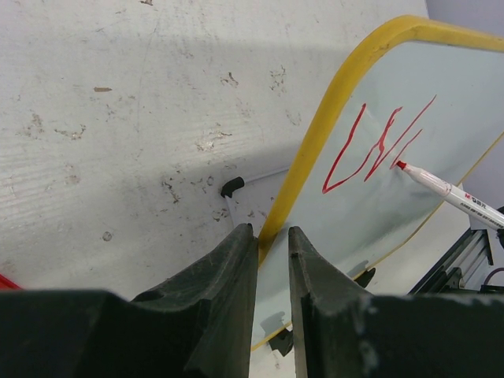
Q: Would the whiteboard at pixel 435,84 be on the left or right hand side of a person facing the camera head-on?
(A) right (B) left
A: (B)
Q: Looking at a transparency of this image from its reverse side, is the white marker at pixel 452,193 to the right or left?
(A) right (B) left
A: (B)
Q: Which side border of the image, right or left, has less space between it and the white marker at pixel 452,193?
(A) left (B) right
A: (B)
